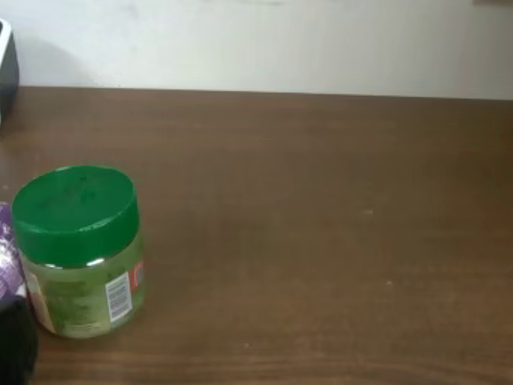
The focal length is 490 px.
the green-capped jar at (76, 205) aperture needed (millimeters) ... 63
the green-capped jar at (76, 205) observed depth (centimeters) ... 26.5
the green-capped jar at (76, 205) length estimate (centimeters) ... 10.1
